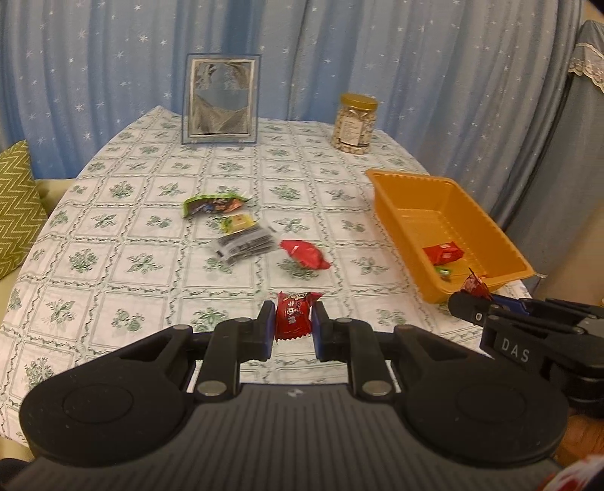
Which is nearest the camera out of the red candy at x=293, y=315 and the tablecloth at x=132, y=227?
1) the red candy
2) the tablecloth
1)
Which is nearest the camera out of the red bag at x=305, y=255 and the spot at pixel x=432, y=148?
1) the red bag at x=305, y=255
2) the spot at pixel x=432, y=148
1)
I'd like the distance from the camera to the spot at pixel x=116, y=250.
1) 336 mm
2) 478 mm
1)
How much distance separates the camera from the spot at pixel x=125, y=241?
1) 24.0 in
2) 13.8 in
2)
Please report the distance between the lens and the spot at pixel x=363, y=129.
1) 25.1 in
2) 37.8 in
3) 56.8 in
1)
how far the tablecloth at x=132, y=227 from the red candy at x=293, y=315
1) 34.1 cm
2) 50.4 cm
1)
